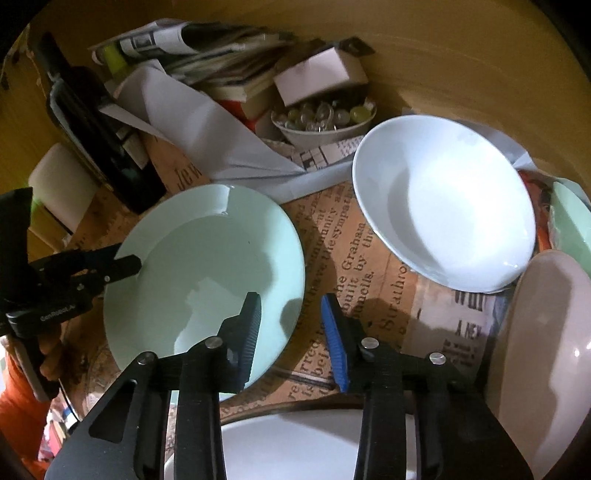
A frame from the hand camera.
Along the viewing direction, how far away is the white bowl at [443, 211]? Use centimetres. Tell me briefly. About 15.5 centimeters.
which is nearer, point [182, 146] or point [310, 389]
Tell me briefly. That would be point [310, 389].
